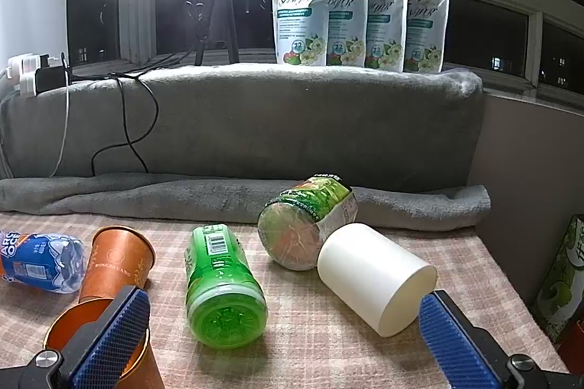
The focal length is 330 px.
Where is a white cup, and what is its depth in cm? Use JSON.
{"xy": [376, 279], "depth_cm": 24.8}
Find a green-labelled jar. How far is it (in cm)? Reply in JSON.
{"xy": [307, 221], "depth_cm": 31.4}
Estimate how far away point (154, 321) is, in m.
0.279
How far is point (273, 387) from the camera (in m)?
0.219
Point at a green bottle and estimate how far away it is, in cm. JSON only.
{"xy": [222, 282], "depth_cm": 24.0}
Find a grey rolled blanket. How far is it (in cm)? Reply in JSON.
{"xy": [227, 195], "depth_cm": 43.0}
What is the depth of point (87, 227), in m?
0.418
